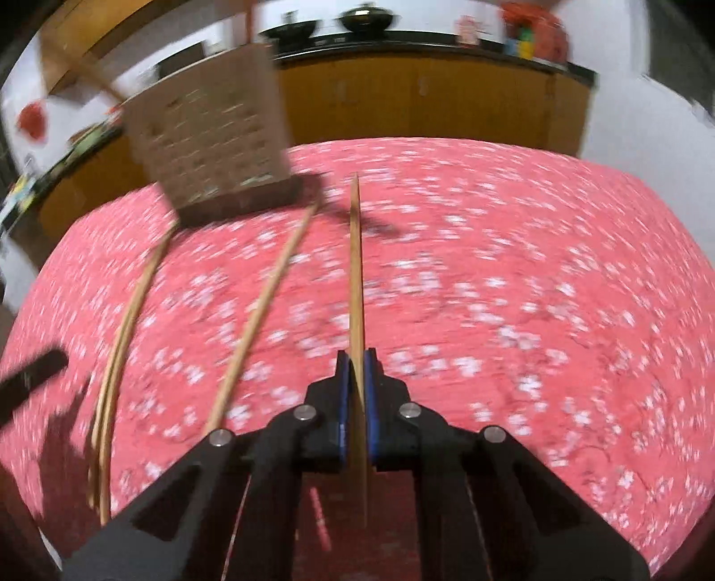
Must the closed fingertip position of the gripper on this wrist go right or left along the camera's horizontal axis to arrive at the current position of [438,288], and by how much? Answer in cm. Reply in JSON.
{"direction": "right", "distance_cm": 4.8}

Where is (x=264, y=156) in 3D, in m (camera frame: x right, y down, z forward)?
(-0.074, -0.109, 0.194)

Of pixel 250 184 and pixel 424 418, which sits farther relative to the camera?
pixel 250 184

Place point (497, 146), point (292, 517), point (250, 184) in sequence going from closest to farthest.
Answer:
point (292, 517)
point (250, 184)
point (497, 146)

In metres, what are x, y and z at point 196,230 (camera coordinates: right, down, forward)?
(-0.152, -0.057, 0.224)

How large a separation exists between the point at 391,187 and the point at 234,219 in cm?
14.5

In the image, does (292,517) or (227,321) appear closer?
(292,517)

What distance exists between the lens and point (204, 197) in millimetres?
211

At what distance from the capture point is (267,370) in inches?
5.27

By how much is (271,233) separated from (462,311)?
151mm

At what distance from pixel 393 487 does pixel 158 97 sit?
28.3 cm

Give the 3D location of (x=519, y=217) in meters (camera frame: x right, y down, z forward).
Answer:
(0.138, -0.063, 0.199)

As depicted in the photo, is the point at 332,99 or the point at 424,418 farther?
the point at 332,99

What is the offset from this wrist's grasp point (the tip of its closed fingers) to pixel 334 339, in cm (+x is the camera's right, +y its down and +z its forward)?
(-1.3, -1.1, 1.3)

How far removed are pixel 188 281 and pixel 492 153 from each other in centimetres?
35.8

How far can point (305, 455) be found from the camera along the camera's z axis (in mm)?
65

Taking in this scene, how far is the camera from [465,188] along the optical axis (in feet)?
0.749

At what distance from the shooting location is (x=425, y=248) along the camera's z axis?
18.1 centimetres

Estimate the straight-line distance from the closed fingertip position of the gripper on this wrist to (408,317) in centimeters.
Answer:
3.9

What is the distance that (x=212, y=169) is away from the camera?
0.629 ft

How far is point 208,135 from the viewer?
0.167 m

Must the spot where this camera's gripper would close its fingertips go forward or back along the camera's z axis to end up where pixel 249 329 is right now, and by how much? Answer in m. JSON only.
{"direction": "forward", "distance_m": 0.019}

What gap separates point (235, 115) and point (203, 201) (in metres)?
0.089

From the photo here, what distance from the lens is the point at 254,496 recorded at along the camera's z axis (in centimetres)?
4.7

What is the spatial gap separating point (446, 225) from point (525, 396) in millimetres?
133

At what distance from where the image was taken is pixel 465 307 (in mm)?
148

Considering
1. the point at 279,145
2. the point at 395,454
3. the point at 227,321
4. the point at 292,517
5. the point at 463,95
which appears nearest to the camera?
the point at 292,517
